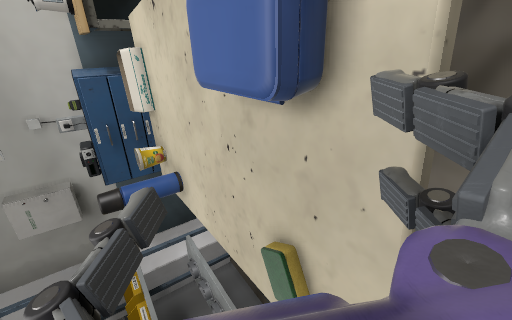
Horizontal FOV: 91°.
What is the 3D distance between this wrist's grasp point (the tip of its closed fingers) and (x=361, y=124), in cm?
15.4

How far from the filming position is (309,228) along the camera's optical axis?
0.366 metres

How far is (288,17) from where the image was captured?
0.223m

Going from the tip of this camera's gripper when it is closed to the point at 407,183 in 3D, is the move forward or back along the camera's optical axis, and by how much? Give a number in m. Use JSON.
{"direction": "back", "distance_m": 0.019}

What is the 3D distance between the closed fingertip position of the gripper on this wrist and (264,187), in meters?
0.299

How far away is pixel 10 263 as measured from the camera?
231.8 centimetres

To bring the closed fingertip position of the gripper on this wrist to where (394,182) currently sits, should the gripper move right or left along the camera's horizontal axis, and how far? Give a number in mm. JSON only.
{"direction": "right", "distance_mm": 68}

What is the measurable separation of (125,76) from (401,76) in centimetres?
111.2

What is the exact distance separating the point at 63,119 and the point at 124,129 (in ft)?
1.871

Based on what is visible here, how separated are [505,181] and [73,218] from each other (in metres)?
2.932

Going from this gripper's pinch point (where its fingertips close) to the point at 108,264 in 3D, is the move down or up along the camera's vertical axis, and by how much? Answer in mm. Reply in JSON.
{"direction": "down", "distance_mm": 35}

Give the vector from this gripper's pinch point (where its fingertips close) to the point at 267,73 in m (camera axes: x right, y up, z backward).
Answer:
(0.007, 0.090, -0.094)

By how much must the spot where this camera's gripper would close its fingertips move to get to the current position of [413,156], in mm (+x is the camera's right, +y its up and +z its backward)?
(133, 10, -73)

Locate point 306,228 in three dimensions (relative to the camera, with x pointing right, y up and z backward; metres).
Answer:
(0.074, -0.101, -0.372)

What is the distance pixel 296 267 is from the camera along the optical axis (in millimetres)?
401

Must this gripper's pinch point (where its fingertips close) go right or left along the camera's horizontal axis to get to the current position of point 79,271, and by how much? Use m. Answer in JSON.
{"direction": "left", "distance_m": 0.073}

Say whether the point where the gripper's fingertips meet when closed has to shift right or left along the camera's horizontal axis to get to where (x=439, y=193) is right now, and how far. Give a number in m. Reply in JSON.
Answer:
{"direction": "right", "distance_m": 0.079}

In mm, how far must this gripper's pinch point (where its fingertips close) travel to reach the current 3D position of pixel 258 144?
279

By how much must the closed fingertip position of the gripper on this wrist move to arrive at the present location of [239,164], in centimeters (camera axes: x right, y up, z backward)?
(-3.7, -0.2, -35.5)

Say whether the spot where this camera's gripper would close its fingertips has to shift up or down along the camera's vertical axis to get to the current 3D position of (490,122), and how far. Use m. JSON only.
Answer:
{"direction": "up", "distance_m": 0.017}
